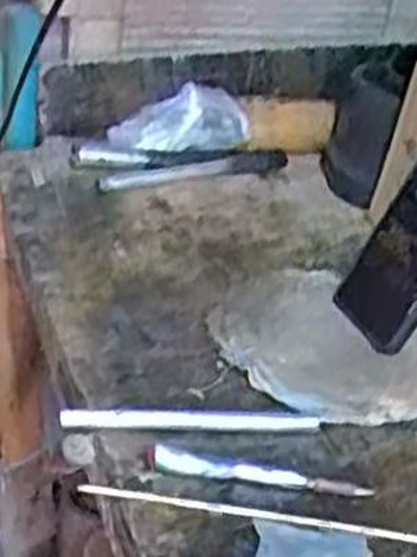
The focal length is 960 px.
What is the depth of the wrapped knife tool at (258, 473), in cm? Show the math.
Edges: (143, 453), (370, 498)
Real size across the line of sight ≈ 13.7 cm
Size in pixels = sqrt((370 - 143)^2 + (498 - 453)^2) = 231 px
Distance = focal length * real size / size in pixels = 960 * 13.7 / 231 = 56.9 cm
